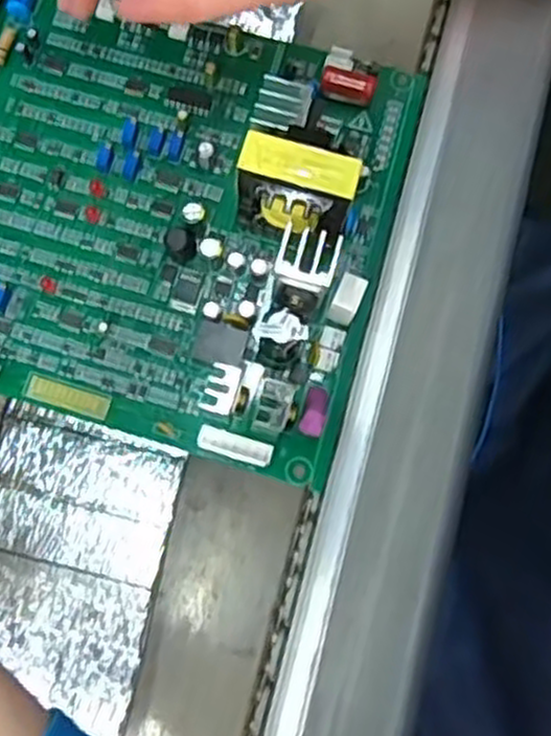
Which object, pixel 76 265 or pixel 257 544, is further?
pixel 257 544

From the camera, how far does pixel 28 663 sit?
1.267 feet

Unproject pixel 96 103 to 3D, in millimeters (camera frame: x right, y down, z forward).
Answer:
(-76, -113, 327)

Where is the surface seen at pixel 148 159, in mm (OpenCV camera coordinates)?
(-53, -87, 324)

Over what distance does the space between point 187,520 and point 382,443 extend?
0.141 metres

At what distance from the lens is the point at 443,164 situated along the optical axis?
0.313 meters

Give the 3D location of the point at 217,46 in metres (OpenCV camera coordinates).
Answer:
(-0.025, -0.140, 0.332)

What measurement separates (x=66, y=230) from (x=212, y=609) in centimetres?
19.4

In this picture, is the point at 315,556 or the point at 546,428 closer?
the point at 315,556

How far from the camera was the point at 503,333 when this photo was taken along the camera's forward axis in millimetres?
435

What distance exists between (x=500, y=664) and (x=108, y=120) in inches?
12.52

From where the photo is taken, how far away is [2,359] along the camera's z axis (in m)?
0.310

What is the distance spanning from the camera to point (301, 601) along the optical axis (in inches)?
11.88

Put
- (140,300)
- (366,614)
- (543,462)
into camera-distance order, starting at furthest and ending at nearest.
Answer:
(543,462)
(140,300)
(366,614)

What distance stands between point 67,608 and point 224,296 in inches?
6.86

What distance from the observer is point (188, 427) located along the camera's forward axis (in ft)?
1.019

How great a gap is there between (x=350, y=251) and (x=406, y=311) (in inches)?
1.43

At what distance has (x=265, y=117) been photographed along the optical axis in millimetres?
328

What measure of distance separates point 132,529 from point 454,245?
0.672 feet

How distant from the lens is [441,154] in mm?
313

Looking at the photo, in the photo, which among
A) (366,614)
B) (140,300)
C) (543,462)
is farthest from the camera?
(543,462)

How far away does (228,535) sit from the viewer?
406mm
